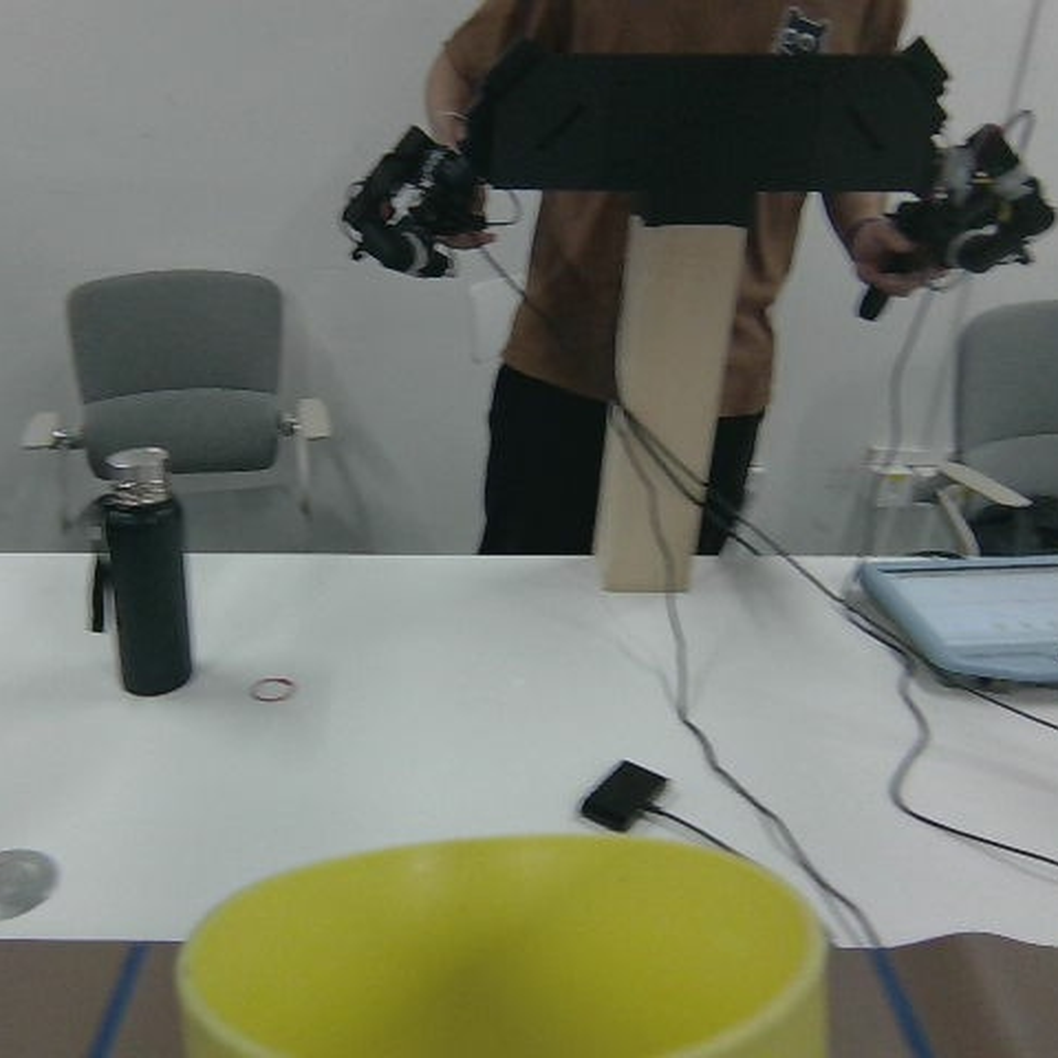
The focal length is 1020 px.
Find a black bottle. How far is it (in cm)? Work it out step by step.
Position in the image: (150, 574)
Endpoints: (136, 448), (156, 692)
Span in pixels = √((156 - 136)² + (692 - 448)²) = 245 px
Actual span ≈ 20.5 cm
Depth = focal length · actual span / span in pixels = 1020 · 20.5 / 245 = 85.3 cm
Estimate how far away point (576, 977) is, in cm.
15.2
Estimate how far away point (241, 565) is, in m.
1.07
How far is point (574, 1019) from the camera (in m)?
0.15
